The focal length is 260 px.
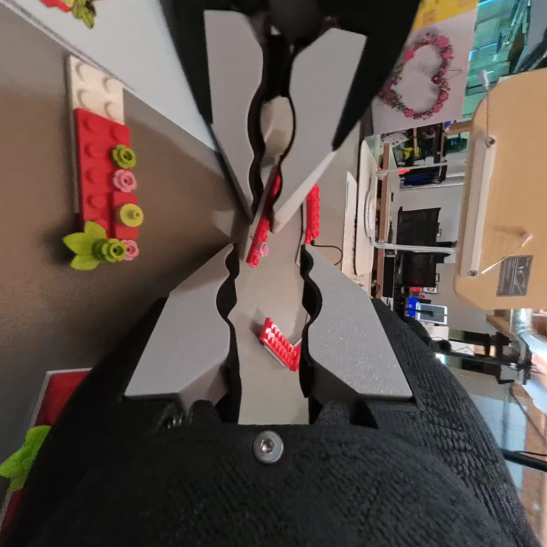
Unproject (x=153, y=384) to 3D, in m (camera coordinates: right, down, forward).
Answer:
(-0.031, 0.029, 0.066)

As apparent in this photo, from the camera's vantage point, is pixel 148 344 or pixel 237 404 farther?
pixel 237 404

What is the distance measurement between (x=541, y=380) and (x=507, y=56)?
5.972 meters

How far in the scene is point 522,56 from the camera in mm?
4870

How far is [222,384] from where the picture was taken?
7.3 cm

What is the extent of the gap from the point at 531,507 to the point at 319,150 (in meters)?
7.580

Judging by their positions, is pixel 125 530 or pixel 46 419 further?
pixel 46 419

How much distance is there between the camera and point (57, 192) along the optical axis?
0.261ft

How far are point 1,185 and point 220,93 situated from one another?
0.089 meters

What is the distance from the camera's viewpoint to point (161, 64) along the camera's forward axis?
0.106 m

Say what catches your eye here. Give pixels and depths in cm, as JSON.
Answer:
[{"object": "matte grey table", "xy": [15, 294], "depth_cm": 7.3}, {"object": "flowered red-and-white sample strip", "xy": [102, 166], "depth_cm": 8.5}]

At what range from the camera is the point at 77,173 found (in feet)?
0.263

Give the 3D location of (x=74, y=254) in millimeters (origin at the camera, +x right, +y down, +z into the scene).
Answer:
(-67, -6, 85)

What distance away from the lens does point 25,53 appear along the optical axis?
0.071 meters

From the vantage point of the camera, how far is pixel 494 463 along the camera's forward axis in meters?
0.052

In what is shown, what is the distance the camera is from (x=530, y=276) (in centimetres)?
41.1

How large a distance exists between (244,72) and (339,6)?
0.041 m

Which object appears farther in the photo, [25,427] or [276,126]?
[276,126]
